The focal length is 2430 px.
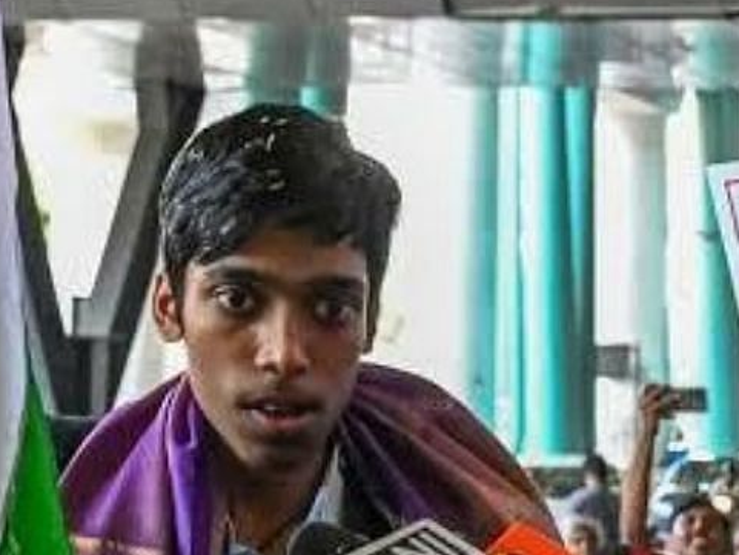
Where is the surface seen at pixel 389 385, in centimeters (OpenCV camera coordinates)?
(2, 11, 249)

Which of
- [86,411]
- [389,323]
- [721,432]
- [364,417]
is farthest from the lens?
[721,432]

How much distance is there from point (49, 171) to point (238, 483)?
9949 mm

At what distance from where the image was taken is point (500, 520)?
2.39m

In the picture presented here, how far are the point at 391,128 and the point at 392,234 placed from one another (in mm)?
13912

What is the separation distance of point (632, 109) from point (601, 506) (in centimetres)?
737

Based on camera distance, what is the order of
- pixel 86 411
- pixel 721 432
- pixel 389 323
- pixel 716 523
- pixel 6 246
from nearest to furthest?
pixel 6 246
pixel 716 523
pixel 86 411
pixel 389 323
pixel 721 432

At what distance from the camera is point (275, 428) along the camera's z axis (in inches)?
89.4

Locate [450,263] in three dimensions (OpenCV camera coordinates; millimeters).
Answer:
(601, -101, 17890)

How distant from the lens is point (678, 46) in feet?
33.6

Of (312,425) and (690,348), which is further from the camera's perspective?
(690,348)

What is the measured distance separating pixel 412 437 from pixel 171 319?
0.27 metres

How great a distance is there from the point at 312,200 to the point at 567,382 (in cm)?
1390

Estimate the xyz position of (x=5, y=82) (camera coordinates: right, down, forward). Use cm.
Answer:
(-30, -16, 204)

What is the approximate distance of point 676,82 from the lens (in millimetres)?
11800

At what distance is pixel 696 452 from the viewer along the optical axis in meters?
14.4

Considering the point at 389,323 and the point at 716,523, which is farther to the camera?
the point at 389,323

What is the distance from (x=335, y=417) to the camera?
2323 mm

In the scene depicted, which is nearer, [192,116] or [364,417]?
[364,417]

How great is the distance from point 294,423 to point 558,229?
47.8ft

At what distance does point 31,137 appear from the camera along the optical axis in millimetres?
11545

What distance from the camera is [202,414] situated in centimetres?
231

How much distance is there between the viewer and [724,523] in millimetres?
7236
